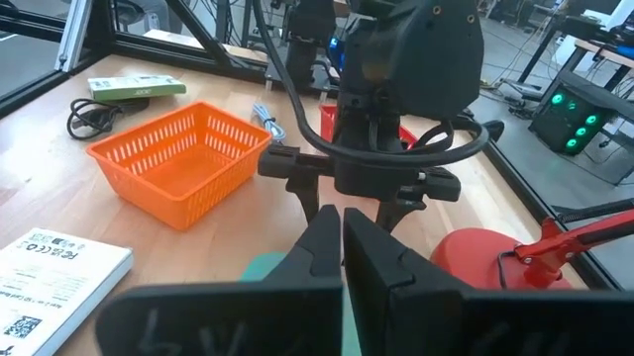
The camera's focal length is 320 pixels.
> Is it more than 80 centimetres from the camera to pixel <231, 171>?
Nope
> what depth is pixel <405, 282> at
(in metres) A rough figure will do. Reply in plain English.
Pixel <405, 282> appears at a camera distance of 0.06 metres.
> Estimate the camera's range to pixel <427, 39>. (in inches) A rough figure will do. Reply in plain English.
From where the picture was taken, pixel <427, 39> is about 8 inches away.
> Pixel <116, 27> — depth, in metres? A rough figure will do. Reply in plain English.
From the viewpoint of this photo, pixel <116, 27> is 0.58 metres away.
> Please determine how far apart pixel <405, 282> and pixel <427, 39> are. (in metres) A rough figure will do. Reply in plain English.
The segment joining pixel <405, 282> and pixel <427, 39> has a length of 0.17 metres.
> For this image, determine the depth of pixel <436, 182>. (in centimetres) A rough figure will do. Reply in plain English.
The z-distance from the camera to pixel <436, 182> is 29 centimetres.
